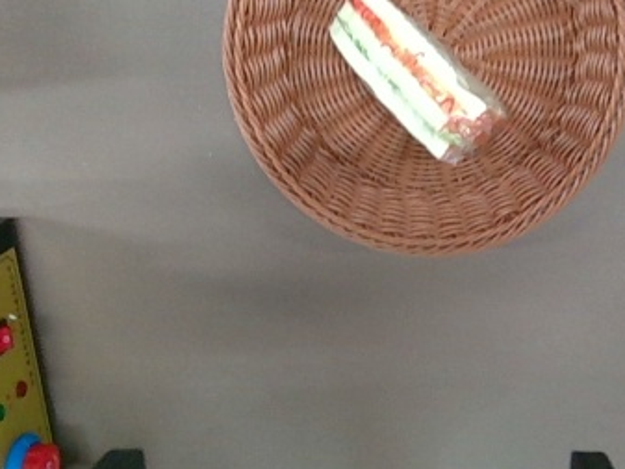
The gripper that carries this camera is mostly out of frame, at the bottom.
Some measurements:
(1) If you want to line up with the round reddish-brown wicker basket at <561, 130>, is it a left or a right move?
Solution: right
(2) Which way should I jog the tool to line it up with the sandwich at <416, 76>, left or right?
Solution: right
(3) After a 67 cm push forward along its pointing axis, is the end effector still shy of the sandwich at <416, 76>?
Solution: no
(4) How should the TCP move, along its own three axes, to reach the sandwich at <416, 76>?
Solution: right: 1.4 cm, up: 10.1 cm, forward: 33.0 cm
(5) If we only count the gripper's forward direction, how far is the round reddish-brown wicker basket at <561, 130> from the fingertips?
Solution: 41.5 cm
